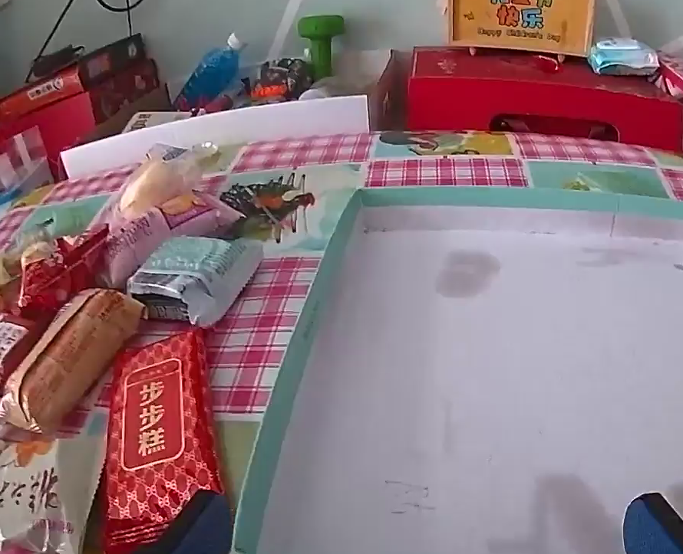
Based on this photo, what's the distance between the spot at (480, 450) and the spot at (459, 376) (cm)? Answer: 4.0cm
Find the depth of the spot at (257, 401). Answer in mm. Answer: 211mm
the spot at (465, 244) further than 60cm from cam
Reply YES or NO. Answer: NO
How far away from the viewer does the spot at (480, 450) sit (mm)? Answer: 168mm
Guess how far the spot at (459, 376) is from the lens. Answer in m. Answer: 0.201m
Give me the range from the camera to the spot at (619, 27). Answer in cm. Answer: 60.0cm
